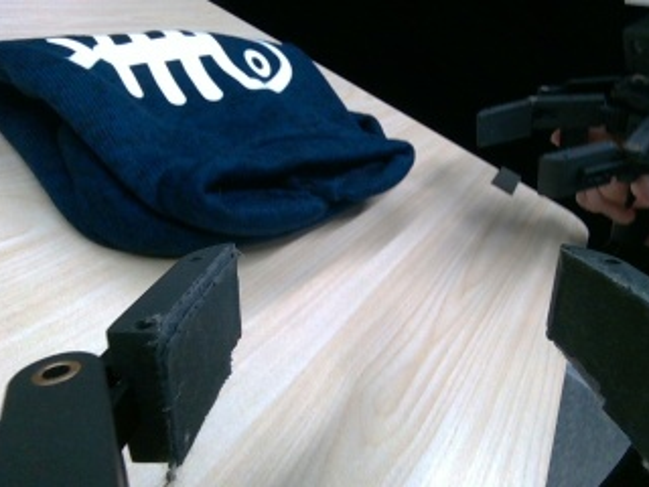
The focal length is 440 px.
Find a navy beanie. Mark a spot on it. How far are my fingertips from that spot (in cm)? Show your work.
Where the fingertips would meet: pixel (394, 273), depth ≈ 11.4 cm
Navy beanie: pixel (179, 143), depth ≈ 19.8 cm
Forward = object depth - fingertip depth = 19.8 - 11.4 = 8.4 cm
Right of the fingertips ≈ -9.0 cm
Down from the fingertips ≈ -5.3 cm
Total distance = sqrt(forward^2 + right^2 + down^2) = sqrt(8.4^2 + (-9.0)^2 + (-5.3)^2) = 13.4 cm
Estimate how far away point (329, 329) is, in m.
0.199
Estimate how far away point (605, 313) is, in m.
0.081
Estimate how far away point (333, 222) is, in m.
0.262
